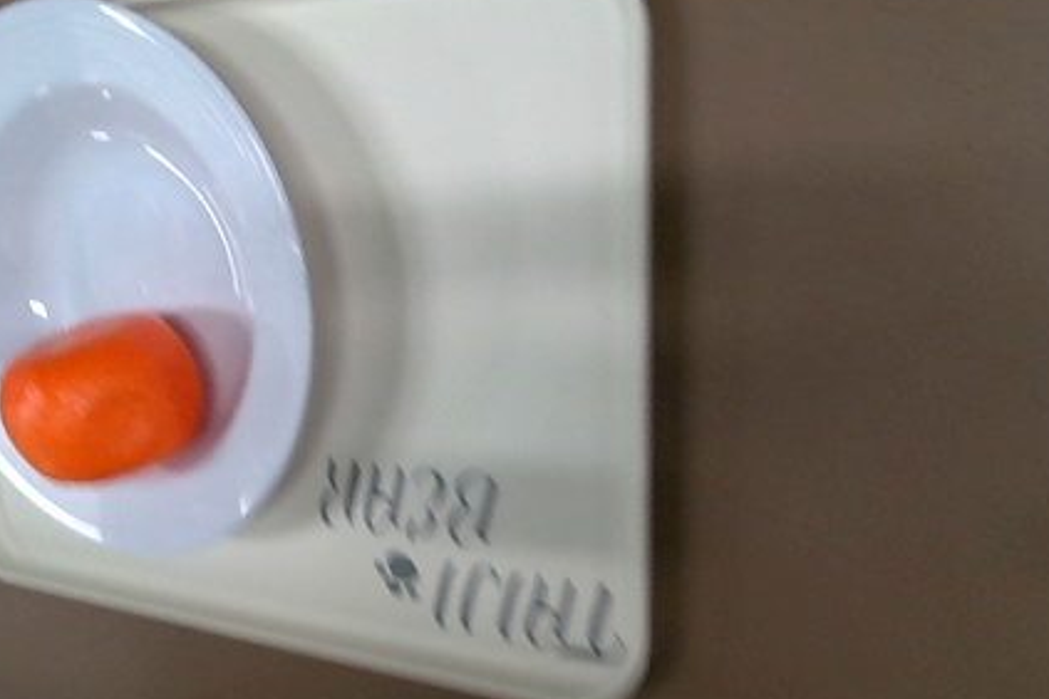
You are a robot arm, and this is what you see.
**Question:** Suppose a fan blew on the orange seen at (102, 400) from the side that faces the centre of the picture. Which way would it get pushed, right or left?
**Answer:** left

**Question:** In which direction, left or right, would the orange seen at (102, 400) travel across the frame if it were taken away from the middle?
**Answer:** left

